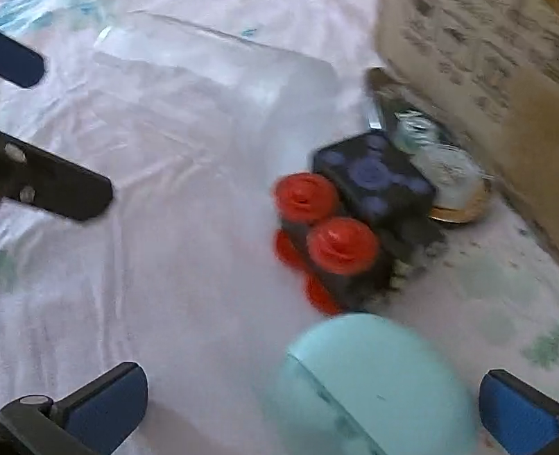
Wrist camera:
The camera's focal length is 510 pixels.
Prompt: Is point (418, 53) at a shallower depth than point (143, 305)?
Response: No

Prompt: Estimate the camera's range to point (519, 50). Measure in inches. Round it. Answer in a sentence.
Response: Along the camera's viewing axis, point (519, 50) is 6 in out.

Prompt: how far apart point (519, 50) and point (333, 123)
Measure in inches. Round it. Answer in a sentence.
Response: The distance from point (519, 50) to point (333, 123) is 3 in.

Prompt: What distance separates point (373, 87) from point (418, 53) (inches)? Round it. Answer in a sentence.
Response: The distance separating point (373, 87) and point (418, 53) is roughly 1 in.

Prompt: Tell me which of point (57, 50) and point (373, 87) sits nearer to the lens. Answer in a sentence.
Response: Between point (373, 87) and point (57, 50), the nearer to the camera turns out to be point (373, 87).

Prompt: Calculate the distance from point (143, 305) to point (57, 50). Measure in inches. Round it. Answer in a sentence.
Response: Between point (143, 305) and point (57, 50), the distance is 7 in.

